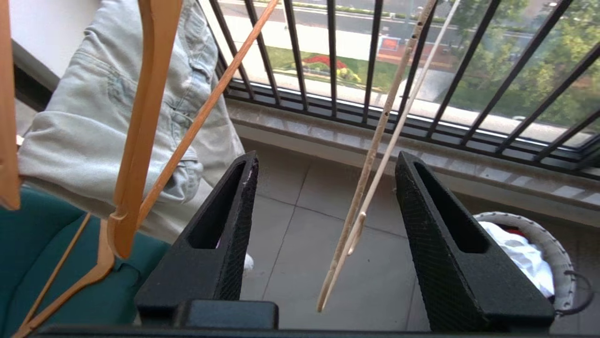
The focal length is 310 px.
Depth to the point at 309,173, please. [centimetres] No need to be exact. 151 centimetres.
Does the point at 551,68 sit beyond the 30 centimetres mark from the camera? Yes.
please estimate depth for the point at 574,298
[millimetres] 914 millimetres.
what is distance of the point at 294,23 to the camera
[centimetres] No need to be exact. 89 centimetres.
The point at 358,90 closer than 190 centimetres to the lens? Yes.
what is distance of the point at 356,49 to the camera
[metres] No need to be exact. 0.95 metres.
